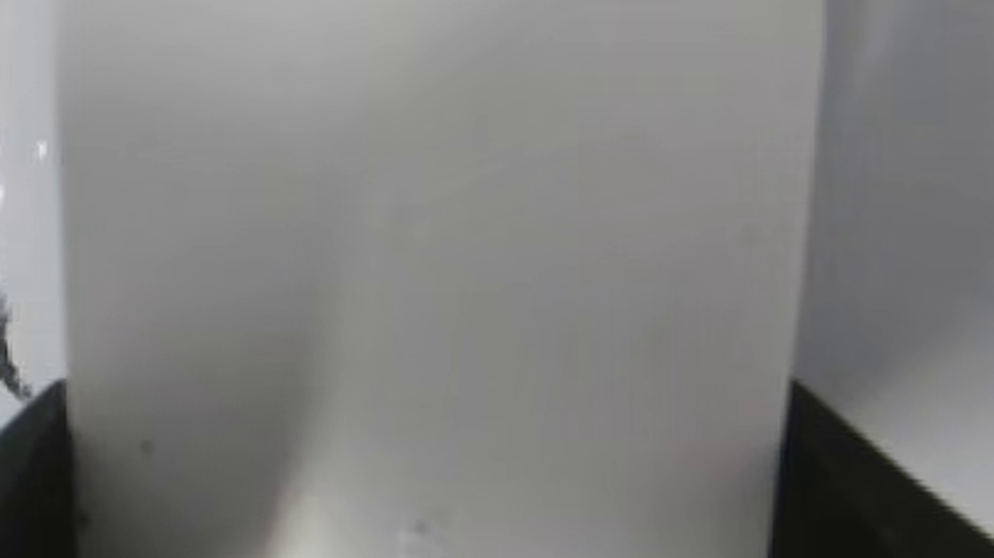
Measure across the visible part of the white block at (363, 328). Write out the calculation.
Physical span: about 6.0 cm
Opposite edges: (70, 328), (795, 328)
Span in the image = 795 - 70 = 725 px
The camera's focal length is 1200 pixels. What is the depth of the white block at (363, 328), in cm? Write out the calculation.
Depth = focal length * physical span / span in the image = 1200 * 6.0 / 725 = 9.9 cm
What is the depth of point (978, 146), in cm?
13.2
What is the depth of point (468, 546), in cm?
10.4
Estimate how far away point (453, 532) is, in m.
0.10
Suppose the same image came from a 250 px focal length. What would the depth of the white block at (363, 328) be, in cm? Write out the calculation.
Depth = focal length * physical span / span in the image = 250 * 6.0 / 725 = 2.1 cm
